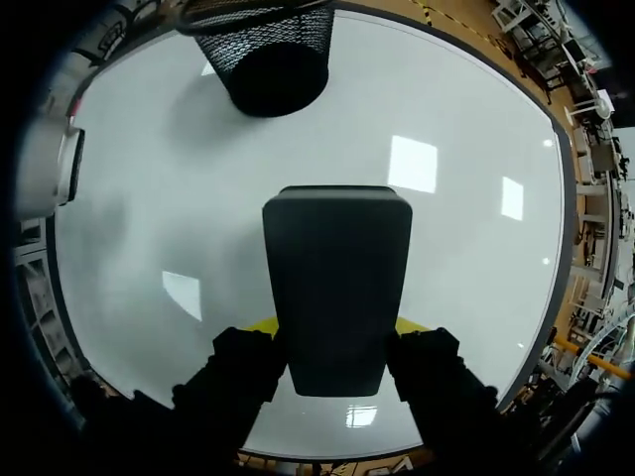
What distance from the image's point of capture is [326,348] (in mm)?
83

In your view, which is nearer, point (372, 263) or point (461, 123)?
point (372, 263)

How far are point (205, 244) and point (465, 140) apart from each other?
24.1 cm

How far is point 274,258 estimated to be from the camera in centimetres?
7.1

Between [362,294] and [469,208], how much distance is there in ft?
0.478

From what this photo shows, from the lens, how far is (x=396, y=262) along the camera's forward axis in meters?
0.071

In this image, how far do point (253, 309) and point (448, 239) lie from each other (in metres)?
0.169

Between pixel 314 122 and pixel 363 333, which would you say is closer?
pixel 363 333

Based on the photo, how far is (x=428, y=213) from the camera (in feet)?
0.500

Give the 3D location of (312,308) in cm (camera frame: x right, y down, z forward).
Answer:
(-0.8, 2.7, 7.7)

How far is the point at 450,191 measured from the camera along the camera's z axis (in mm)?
153

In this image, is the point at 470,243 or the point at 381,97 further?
the point at 470,243

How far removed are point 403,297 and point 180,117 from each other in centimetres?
24.8

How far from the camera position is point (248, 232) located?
0.464ft

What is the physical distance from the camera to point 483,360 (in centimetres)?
18.2

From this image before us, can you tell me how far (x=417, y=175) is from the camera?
0.149m

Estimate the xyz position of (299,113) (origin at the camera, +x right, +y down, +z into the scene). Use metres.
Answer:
(-0.025, -0.093, 0.135)
